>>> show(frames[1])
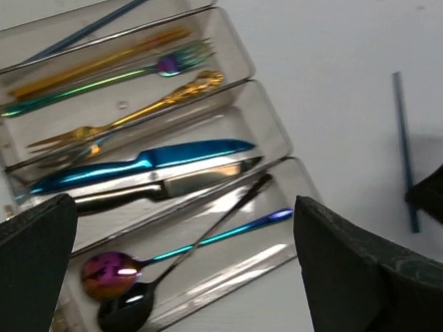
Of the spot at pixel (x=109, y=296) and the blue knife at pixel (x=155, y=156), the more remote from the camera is the blue knife at pixel (x=155, y=156).
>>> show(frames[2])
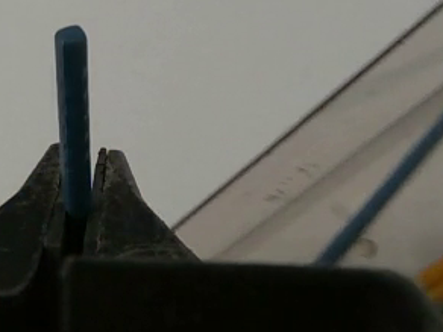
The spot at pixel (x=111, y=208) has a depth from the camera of 0.100 m.
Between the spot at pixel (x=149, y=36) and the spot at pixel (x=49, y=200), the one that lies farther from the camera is the spot at pixel (x=149, y=36).
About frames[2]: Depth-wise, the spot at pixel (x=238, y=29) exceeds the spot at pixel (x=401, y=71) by 0.061 m.
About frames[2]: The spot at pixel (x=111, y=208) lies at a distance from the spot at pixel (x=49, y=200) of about 0.012 m.
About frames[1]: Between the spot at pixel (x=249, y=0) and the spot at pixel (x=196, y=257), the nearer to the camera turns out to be the spot at pixel (x=196, y=257).
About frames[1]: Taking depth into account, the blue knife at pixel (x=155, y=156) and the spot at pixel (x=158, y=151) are 0.007 m apart.
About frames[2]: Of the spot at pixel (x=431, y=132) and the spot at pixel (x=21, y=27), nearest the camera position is the spot at pixel (x=431, y=132).
